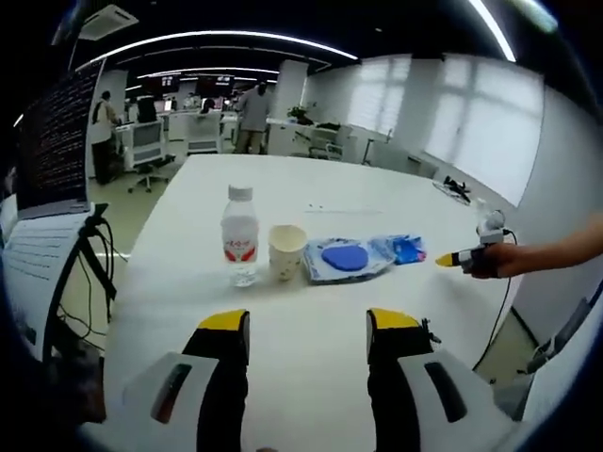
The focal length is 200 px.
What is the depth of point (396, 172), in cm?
132.3
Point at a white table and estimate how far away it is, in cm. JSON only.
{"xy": [311, 376], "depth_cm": 21.7}
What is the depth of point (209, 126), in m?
2.114
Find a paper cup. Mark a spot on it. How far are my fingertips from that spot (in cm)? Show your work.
Where the fingertips would meet: pixel (304, 302), depth ≈ 12.4 cm
Paper cup: pixel (285, 250), depth ≈ 30.7 cm
Forward = object depth - fingertip depth = 30.7 - 12.4 = 18.3 cm
Right of the fingertips ≈ -3.2 cm
Down from the fingertips ≈ -1.1 cm
Straight-line distance = √(forward² + right² + down²) = √(18.3² + (-3.2)² + (-1.1)²) = 18.6 cm
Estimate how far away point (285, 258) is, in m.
0.316
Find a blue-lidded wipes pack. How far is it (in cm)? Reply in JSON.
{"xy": [345, 259], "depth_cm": 42.1}
